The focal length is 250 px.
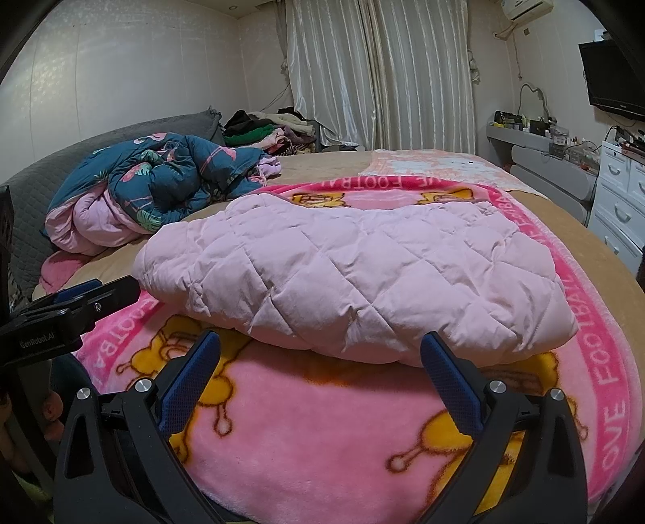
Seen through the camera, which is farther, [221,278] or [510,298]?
[221,278]

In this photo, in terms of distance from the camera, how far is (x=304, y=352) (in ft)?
0.87

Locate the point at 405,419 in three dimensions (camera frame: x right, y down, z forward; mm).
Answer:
(75, 138, 181)

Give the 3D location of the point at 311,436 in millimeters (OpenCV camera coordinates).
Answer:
(-9, 152, 181)

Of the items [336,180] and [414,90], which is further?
[414,90]

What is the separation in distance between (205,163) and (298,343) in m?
0.92

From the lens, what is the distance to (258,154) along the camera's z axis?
43.50 inches

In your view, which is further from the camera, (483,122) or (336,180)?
(483,122)

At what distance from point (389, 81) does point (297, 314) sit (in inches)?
112.91

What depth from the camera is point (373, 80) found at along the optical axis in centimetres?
211.1

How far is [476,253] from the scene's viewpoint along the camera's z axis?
0.773ft

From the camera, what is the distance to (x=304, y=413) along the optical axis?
0.20 meters

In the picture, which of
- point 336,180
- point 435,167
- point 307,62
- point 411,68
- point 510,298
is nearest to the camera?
point 510,298

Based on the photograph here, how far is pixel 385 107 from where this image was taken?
88.01 inches

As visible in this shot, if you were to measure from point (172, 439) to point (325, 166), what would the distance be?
132.1 centimetres

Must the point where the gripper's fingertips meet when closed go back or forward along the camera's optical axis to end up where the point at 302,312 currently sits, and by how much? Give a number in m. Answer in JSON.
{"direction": "forward", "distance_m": 0.089}

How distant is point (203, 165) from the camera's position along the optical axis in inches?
34.29

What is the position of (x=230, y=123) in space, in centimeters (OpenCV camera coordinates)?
(-90.6, -142.4, 207.2)

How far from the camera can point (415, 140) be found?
2.40m

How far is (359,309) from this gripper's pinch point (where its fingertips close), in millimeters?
82

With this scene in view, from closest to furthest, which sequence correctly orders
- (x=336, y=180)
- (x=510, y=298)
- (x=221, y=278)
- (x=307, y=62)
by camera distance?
(x=510, y=298) → (x=221, y=278) → (x=336, y=180) → (x=307, y=62)

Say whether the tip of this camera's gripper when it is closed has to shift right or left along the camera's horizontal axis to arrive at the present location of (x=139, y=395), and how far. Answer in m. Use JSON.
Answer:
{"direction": "left", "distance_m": 0.062}

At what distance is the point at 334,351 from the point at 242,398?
0.355ft

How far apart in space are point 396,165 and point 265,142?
137.8cm

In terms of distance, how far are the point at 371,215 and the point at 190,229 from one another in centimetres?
28.1

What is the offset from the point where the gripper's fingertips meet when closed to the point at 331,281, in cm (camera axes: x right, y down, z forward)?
(0.8, -2.1, 9.6)

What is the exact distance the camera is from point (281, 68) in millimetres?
2289
